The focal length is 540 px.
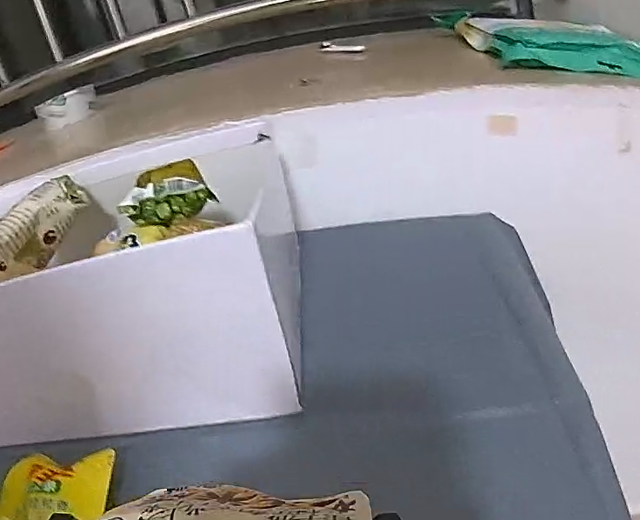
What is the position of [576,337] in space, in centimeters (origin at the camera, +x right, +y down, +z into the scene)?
(29.1, 7.1, 55.2)

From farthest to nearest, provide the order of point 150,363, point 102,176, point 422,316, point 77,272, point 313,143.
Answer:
point 313,143 → point 102,176 → point 422,316 → point 150,363 → point 77,272

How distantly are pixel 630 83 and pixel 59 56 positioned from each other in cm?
85.0

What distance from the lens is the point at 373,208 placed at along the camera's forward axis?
0.491 meters

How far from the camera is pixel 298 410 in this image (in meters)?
0.288

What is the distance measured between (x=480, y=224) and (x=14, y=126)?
959 mm

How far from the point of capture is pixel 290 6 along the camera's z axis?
0.787m

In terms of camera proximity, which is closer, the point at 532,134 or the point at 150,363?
the point at 150,363

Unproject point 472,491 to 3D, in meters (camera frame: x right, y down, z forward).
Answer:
(0.075, 0.103, 0.228)

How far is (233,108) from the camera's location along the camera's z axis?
0.507 m

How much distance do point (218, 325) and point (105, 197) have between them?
9.01 inches

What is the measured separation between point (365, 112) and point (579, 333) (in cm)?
33.3

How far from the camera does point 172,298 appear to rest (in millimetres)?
248

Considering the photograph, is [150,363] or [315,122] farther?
[315,122]

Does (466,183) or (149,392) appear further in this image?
(466,183)

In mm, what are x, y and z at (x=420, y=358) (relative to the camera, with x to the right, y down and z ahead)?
(61, 57, 317)

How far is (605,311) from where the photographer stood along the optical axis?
1.758 feet

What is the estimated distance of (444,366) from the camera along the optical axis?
0.306 metres

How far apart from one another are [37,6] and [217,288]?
82.1cm

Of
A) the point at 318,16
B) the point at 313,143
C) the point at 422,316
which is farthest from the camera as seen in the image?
the point at 318,16

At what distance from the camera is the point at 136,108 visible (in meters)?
0.661

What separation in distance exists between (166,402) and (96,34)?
80.6cm

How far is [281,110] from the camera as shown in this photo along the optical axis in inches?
17.89
